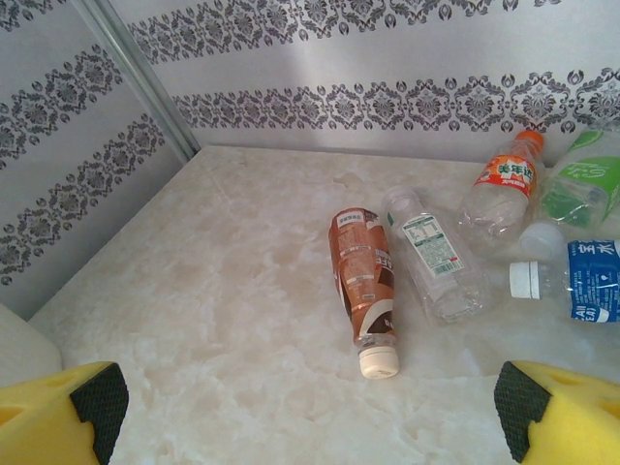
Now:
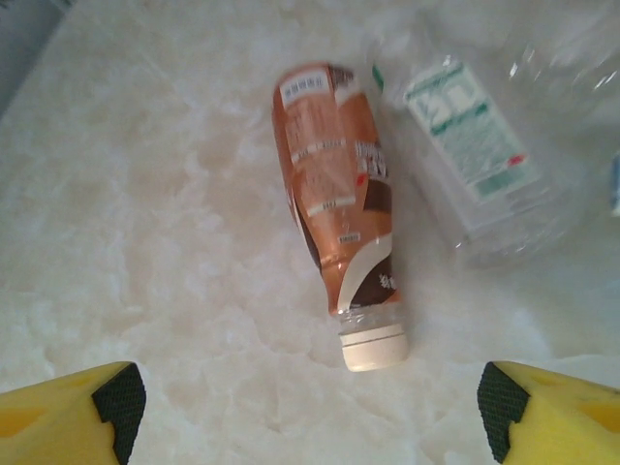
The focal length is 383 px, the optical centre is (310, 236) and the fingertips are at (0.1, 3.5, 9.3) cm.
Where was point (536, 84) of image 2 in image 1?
[472, 230]
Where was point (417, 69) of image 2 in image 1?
[411, 216]
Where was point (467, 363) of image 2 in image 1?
[434, 379]
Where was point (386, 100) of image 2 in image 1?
[393, 230]
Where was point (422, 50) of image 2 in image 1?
[416, 208]
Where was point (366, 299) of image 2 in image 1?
[376, 330]
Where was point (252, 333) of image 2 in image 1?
[300, 361]
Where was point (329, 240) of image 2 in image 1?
[358, 297]
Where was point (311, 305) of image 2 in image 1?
[340, 345]
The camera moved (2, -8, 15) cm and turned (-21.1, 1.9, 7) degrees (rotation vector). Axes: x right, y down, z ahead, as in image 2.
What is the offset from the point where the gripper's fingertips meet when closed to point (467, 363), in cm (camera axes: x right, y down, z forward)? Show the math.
In image 1: (434, 379)
Lens distortion: small
Corrected for the turn = (434, 379) rotated by (21.1, -1.9, -7) degrees = (421, 217)
Disparity in y = 217 − 363 = -146 px
Pixels from centre = 217 − 236 = -19 px
Depth = (focal length × move down − pixels from centre × move ahead) / disparity = (383 × (-8) − (-19) × 15) / (-146) = (-3064 − (-285)) / (-146) = -2779 / (-146) = 19.0 cm
Right of the camera = (x − centre x) × depth / focal length = (467 − 310) × 19.0 / 383 = 7.8 cm
Down from the camera = (y − centre y) × depth / focal length = (363 − 236) × 19.0 / 383 = 6.3 cm
Offset = (right, down, depth) − fingertips = (7.8, 6.3, 19.0) − (0.1, 3.5, 9.3) = (7.7, 2.8, 9.7) cm
Between the fingers? no
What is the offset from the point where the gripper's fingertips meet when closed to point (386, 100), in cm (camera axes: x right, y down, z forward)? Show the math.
In image 1: (393, 230)
Lens distortion: small
Corrected for the turn = (393, 230) rotated by (21.1, -1.9, -7) degrees = (375, 72)
Disparity in y = 72 − 100 = -28 px
Pixels from centre = 72 − 236 = -164 px
Depth = (focal length × move down − pixels from centre × move ahead) / disparity = (383 × (-8) − (-164) × 15) / (-28) = (-3064 − (-2460)) / (-28) = -604 / (-28) = 21.6 cm
Right of the camera = (x − centre x) × depth / focal length = (386 − 310) × 21.6 / 383 = 4.3 cm
Down from the camera = (y − centre y) × depth / focal length = (100 − 236) × 21.6 / 383 = -7.7 cm
Offset = (right, down, depth) − fingertips = (4.3, -7.7, 21.6) − (0.1, 3.5, 9.3) = (4.2, -11.2, 12.3) cm
Between the fingers? no
